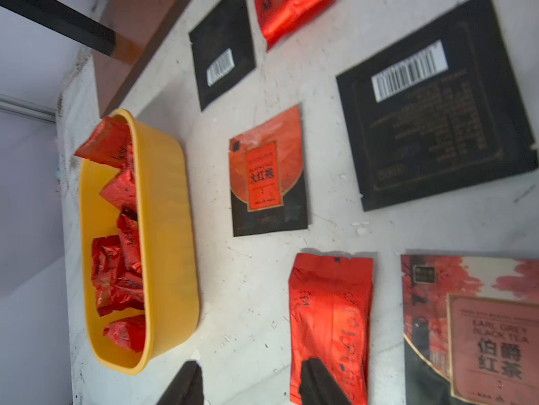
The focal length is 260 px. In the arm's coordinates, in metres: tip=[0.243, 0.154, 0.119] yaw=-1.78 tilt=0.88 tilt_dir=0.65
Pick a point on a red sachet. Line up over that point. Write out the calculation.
Red sachet: pixel (331, 316)
Where the gripper would land: (347, 321)
Offset right in the picture ~ -0.010 m
Offset up in the picture ~ 0.002 m
Picture right, in the arm's axes = (cos(yaw), sin(yaw)) = (cos(-1.78), sin(-1.78)) = (-0.208, -0.978)
Picture up, in the arm's axes = (-sin(yaw), cos(yaw)) = (0.978, -0.208)
Move = offset right * picture right + offset up * picture up = -0.010 * (-0.208, -0.978) + 0.002 * (0.978, -0.208) = (0.004, 0.009) m
Goal = tip + move = (0.243, 0.154) + (0.004, 0.009) = (0.247, 0.163) m
Distance to move = sqrt(0.004**2 + 0.009**2) = 0.010 m
Lined up already (within 0.02 m)? 0.010 < 0.02, so yes
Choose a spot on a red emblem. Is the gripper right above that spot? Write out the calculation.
Red emblem: pixel (504, 340)
Where the gripper would land: (347, 321)
Offset right in the picture ~ 0.070 m
Offset up in the picture ~ 0.004 m
Picture right, in the arm's axes = (cos(yaw), sin(yaw)) = (cos(-1.78), sin(-1.78)) = (-0.208, -0.978)
Picture up, in the arm's axes = (-sin(yaw), cos(yaw)) = (0.978, -0.208)
Move = offset right * picture right + offset up * picture up = 0.070 * (-0.208, -0.978) + 0.004 * (0.978, -0.208) = (-0.011, -0.069) m
Goal = tip + move = (0.243, 0.154) + (-0.011, -0.069) = (0.232, 0.085) m
Distance to move = sqrt((-0.011)**2 + (-0.069)**2) = 0.070 m
Lined up (within 0.02 m)? 0.070 >= 0.02, so no
